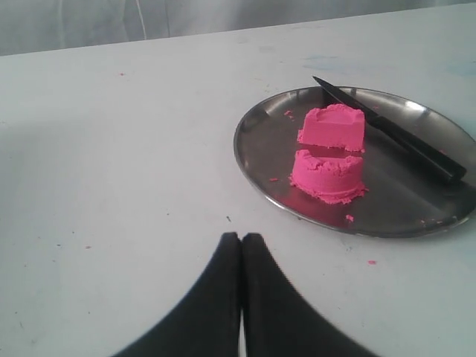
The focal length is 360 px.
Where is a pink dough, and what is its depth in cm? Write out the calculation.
Location: (332, 128)
Edges: (304, 121), (364, 130)
Size in the image = √((364 - 304)² + (130 - 121)²) = 61 px
Real size ≈ 6.3 cm
Distance = focal length · real size / size in the image = 360 · 6.3 / 61 = 37.2 cm
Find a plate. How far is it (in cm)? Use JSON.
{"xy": [261, 153], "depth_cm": 39.8}
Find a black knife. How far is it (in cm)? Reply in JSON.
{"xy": [393, 136], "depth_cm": 41.0}
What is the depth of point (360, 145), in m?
0.39
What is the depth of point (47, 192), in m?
0.36
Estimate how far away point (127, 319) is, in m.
0.25
